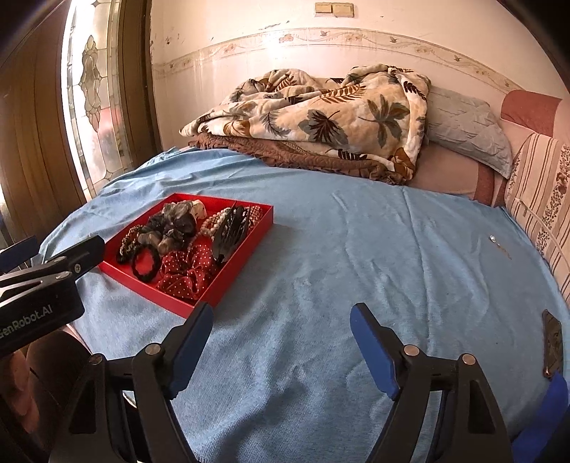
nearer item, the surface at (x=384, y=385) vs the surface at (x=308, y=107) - The surface at (x=384, y=385).
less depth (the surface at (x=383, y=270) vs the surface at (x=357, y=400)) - The surface at (x=357, y=400).
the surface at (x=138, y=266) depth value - 11.5 inches.
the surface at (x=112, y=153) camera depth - 33.0 inches.
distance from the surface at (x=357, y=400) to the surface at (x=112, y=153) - 53.4 inches.
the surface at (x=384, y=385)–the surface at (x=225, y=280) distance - 8.9 inches.
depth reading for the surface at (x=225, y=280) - 10.3 inches.
